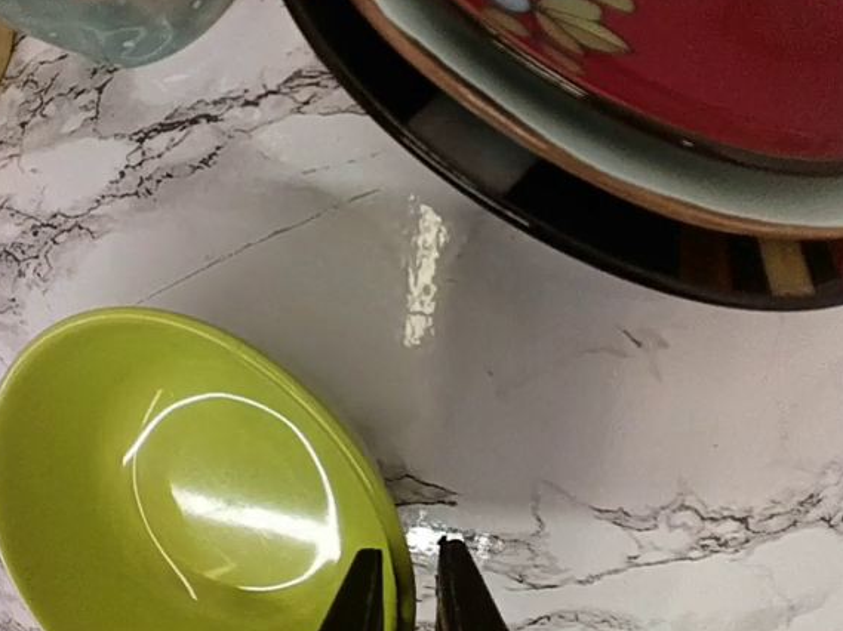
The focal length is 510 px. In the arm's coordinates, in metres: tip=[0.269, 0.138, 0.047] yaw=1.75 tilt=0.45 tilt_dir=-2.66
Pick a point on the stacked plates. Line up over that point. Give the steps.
Stacked plates: pixel (648, 137)
Going straight down, the gripper lands at: (404, 568)
Error right in the picture: about 0.044 m
Error up in the picture: about 0.081 m
Picture right, in the arm's axes = (cos(yaw), sin(yaw)) = (cos(1.75), sin(1.75)) = (-0.178, 0.984)
Picture up, in the arm's axes = (-sin(yaw), cos(yaw)) = (-0.984, -0.178)
Move = error right * picture right + error up * picture up = 0.044 * (-0.178, 0.984) + 0.081 * (-0.984, -0.178) = (-0.088, 0.029) m
New position = tip + move = (0.269, 0.138) + (-0.088, 0.029) = (0.181, 0.167) m
Length of the move = sqrt((-0.088)^2 + 0.029^2) = 0.093 m
Already lined up (within 0.02 m)? 0.093 >= 0.02, so no
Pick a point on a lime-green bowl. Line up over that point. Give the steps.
Lime-green bowl: pixel (188, 507)
Going straight down, the gripper lands at: (404, 568)
Error right in the picture: about -0.067 m
Error up in the picture: about -0.007 m (measured in the arm's xy plane; from this camera angle, the point appears above the landing spot)
Picture right, in the arm's axes = (cos(yaw), sin(yaw)) = (cos(1.75), sin(1.75)) = (-0.178, 0.984)
Picture up, in the arm's axes = (-sin(yaw), cos(yaw)) = (-0.984, -0.178)
Move = error right * picture right + error up * picture up = -0.067 * (-0.178, 0.984) + (-0.007) * (-0.984, -0.178) = (0.019, -0.065) m
New position = tip + move = (0.269, 0.138) + (0.019, -0.065) = (0.288, 0.073) m
Length of the move = sqrt(0.019^2 + (-0.065)^2) = 0.068 m
Already lined up (within 0.02 m)? 0.068 >= 0.02, so no
